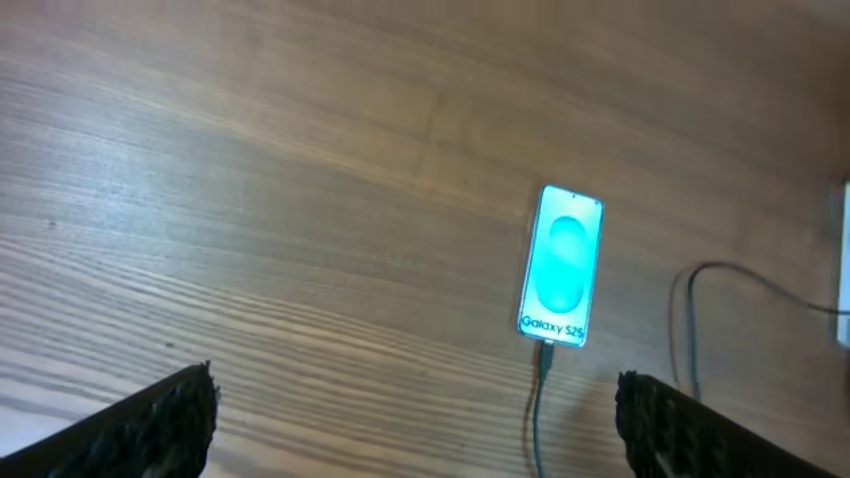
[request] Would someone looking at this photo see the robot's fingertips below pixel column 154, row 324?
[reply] Yes.
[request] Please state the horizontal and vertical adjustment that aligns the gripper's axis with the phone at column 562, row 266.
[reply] Move 13.1 cm right and 13.1 cm down.
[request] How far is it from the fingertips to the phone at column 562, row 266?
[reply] Something like 34.2 cm.
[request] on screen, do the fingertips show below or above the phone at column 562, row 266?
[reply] The fingertips appear below the phone at column 562, row 266 in the 2D image.
